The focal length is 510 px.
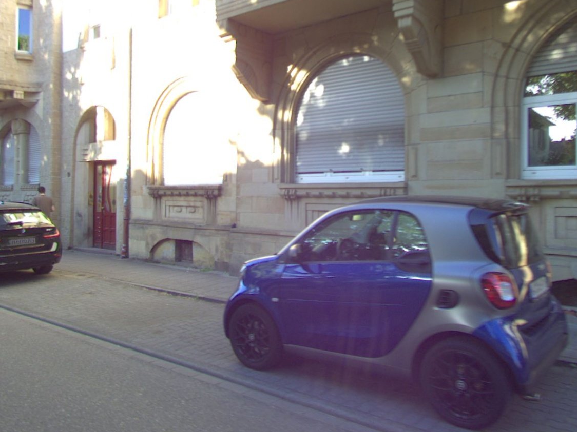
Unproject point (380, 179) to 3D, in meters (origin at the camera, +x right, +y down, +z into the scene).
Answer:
(1.39, -0.55, 7.90)

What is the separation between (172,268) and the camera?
10271 mm

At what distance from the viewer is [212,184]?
10.6 m

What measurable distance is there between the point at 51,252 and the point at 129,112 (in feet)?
13.3

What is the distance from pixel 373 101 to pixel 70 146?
30.2ft

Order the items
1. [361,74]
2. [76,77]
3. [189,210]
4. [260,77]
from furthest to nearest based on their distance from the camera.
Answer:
[76,77] > [189,210] > [260,77] > [361,74]

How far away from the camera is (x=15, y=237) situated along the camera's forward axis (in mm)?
8762

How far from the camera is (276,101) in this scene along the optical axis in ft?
28.6

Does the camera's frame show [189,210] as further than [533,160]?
Yes

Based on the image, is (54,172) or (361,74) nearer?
(361,74)

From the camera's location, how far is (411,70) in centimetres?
729

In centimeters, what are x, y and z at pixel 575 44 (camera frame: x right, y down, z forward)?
(343, -202, 630)

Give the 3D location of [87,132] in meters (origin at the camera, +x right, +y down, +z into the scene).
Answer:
(-5.44, -2.18, 13.41)

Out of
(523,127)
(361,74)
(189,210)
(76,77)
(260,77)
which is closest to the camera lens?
(523,127)

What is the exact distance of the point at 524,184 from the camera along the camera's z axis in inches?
252

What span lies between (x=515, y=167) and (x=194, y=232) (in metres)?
6.18

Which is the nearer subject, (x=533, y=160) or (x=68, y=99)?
(x=533, y=160)

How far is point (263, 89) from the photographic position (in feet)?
28.3

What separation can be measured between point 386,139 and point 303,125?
1537 mm

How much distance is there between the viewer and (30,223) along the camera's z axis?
8933 mm

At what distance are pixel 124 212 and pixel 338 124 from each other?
19.9ft

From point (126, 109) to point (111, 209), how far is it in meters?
2.73

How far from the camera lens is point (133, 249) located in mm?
11718
